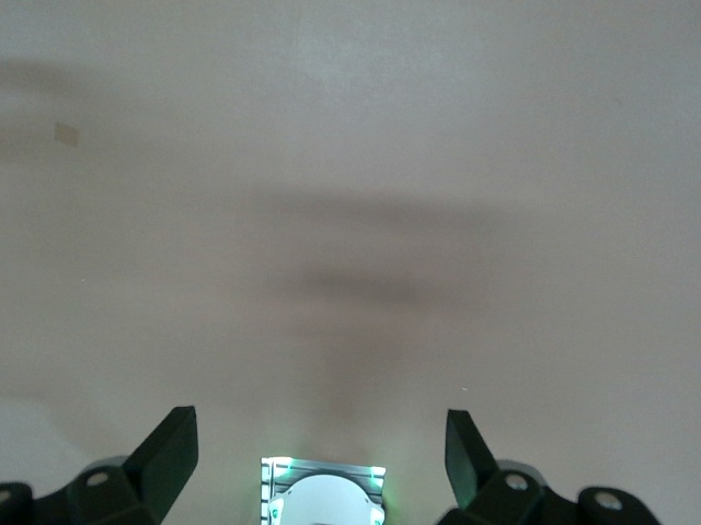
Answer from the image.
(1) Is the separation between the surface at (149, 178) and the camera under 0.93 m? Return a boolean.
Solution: true
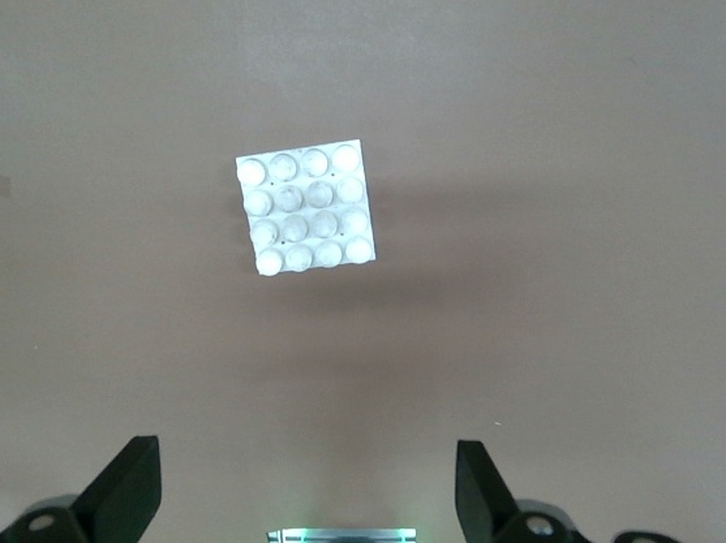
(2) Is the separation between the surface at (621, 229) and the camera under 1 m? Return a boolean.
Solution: true
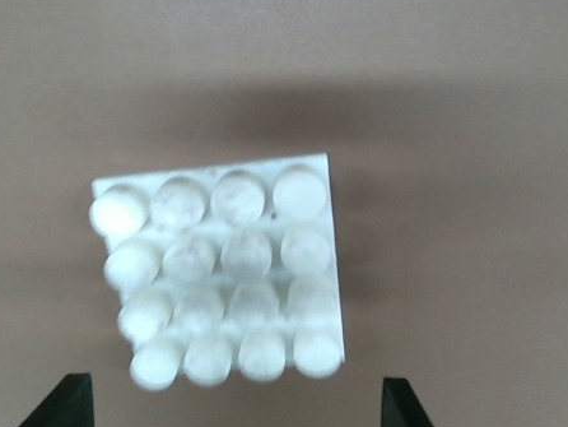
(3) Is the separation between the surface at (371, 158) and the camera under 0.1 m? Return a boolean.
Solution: false
